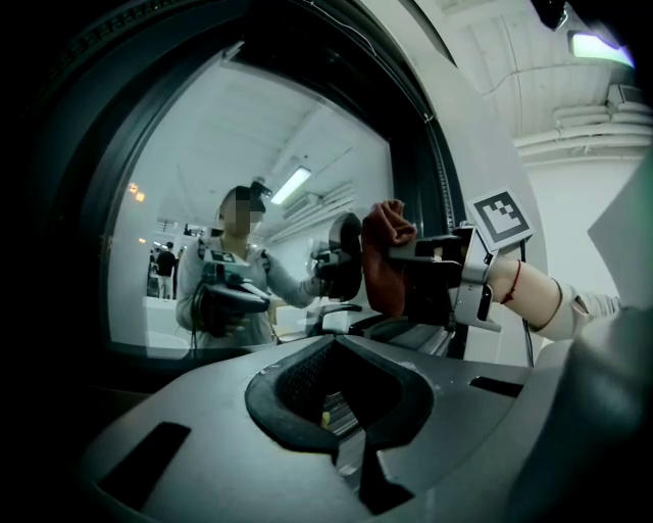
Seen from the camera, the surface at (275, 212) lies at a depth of 367.1 centimeters.
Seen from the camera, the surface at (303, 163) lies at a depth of 207.3 centimeters.
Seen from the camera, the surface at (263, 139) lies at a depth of 159.9 centimeters.
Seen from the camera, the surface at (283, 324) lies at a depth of 300.9 centimeters.
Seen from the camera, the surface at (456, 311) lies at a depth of 14.9 centimeters.
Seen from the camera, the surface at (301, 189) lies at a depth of 272.6 centimeters.
